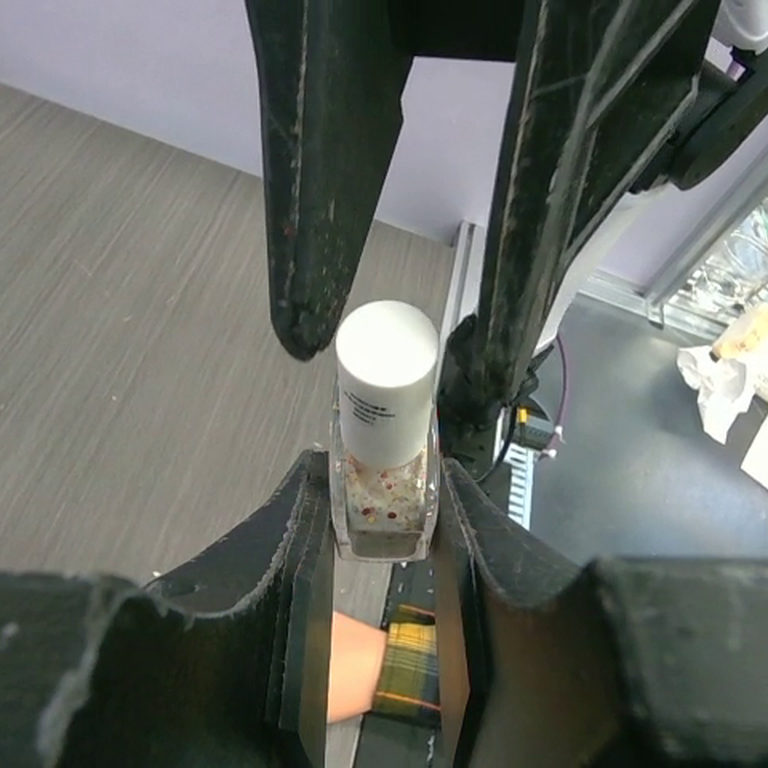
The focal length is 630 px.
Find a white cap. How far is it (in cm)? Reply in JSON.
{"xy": [386, 343], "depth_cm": 9.3}
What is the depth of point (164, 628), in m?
0.042
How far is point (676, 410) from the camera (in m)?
0.786
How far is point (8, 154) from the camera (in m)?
0.709
